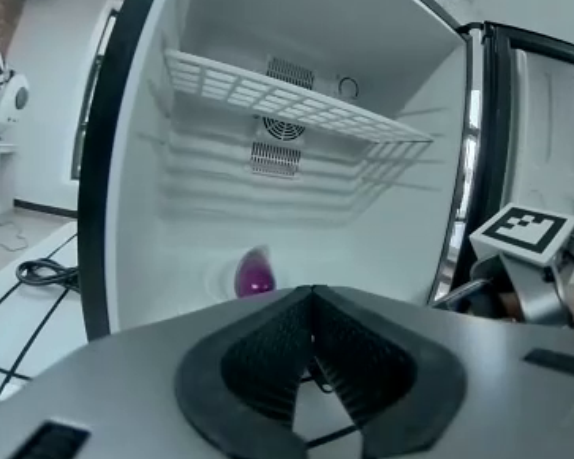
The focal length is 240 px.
1. closer one? the point at x=133, y=261 / the point at x=168, y=193
the point at x=133, y=261
2. Range to the point at x=141, y=159?
0.186 m
3. depth of the point at x=209, y=19
0.249 m
4. Depth to the point at x=217, y=211, please.
0.388 m
5. For this image, determine the depth of the point at x=513, y=189.
0.230 m
6. The point at x=256, y=247 — depth?
0.433 m
7. How far is the point at x=209, y=19 to the point at x=217, y=211?
0.296 m
